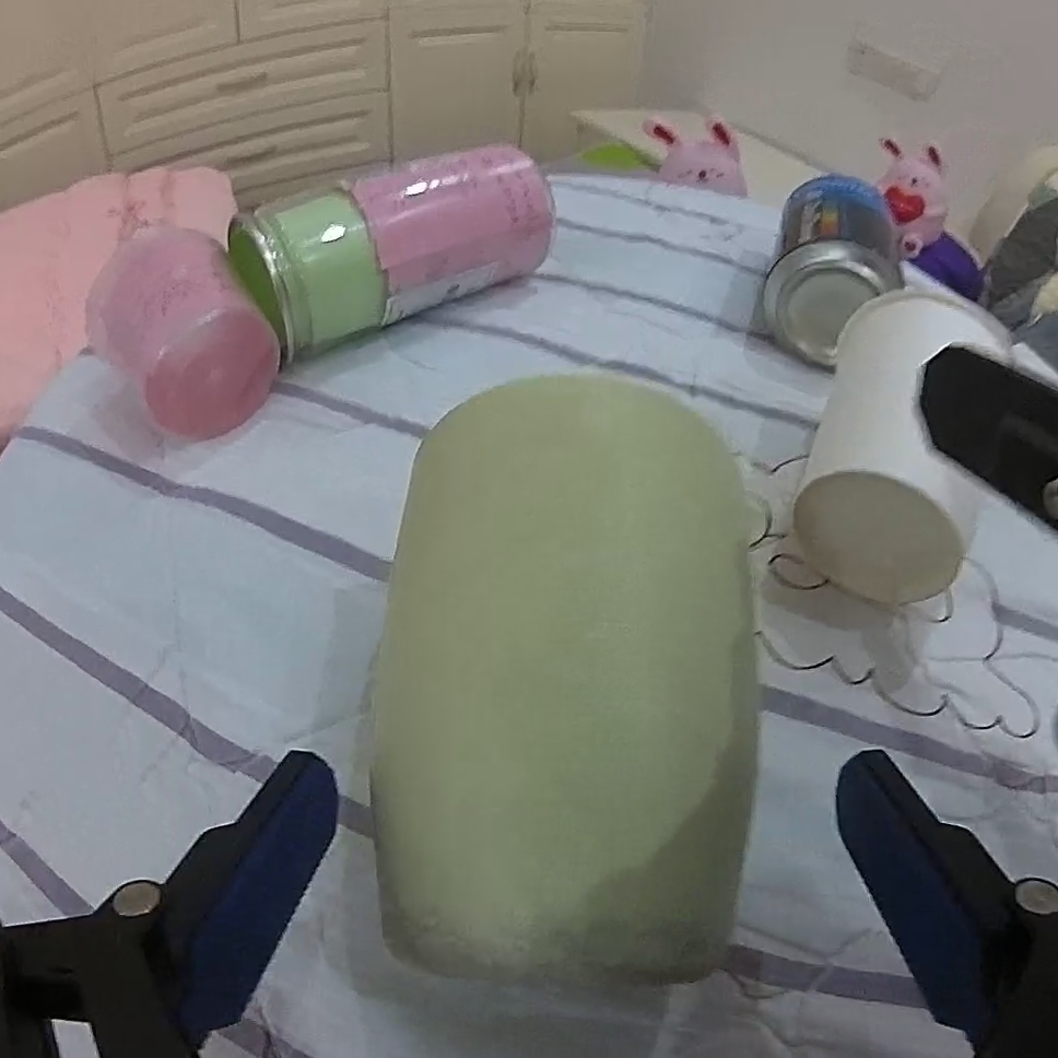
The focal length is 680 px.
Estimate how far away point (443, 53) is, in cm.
141.5
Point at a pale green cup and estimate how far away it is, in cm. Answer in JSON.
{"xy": [565, 684], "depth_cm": 10.0}
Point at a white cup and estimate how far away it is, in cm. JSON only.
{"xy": [893, 466], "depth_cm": 16.4}
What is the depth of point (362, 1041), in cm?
11.0
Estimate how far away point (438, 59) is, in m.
1.424
